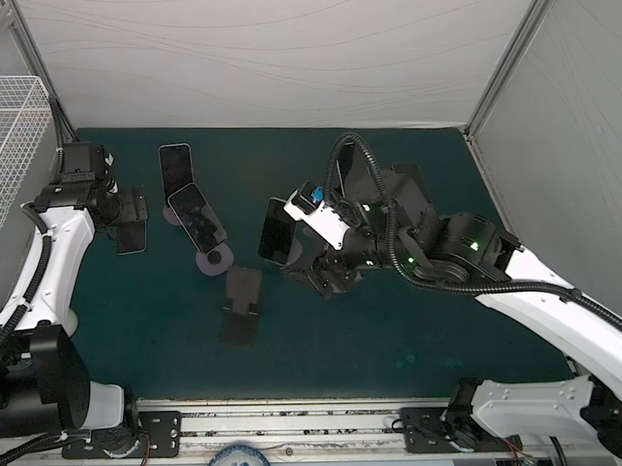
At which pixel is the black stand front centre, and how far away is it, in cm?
(241, 331), 87.1 cm
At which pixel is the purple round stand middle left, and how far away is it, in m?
(218, 261), 0.975 m
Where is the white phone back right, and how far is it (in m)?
(358, 188), 0.513 m
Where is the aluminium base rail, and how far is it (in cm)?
(486, 428), 62.9 cm
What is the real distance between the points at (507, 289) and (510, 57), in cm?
84.3
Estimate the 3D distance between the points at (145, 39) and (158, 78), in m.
0.111
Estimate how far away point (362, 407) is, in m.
0.788
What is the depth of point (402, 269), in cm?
47.9
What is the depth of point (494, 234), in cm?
46.1
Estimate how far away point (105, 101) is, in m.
1.180
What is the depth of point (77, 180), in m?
0.645
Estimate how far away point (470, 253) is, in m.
0.445
